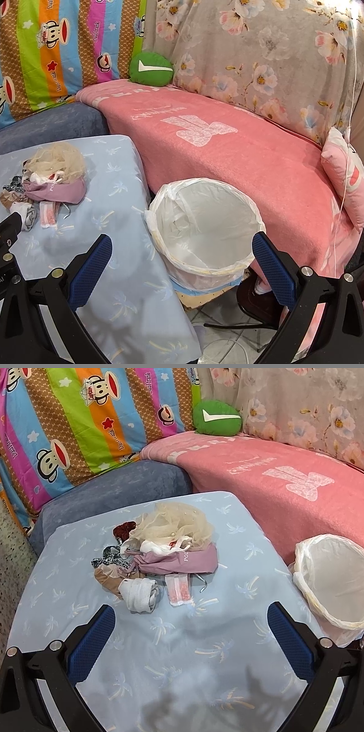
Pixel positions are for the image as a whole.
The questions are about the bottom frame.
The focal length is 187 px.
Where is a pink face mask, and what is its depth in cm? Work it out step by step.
Location: (177, 590)
Edges: (167, 590), (189, 587)
Span in pixels = √((189 - 167)² + (590 - 587)²) = 22 px
Physical span ≈ 3.9 cm
Distance = focal length × physical span / span in pixels = 187 × 3.9 / 22 = 33.1 cm
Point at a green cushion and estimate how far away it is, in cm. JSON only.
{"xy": [216, 417], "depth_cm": 104.6}
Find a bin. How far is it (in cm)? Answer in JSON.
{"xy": [339, 586], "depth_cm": 40.4}
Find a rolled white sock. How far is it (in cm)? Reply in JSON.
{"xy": [141, 595], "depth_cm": 29.2}
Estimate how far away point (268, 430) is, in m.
0.97
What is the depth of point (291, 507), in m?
0.47
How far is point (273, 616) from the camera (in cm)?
10.3
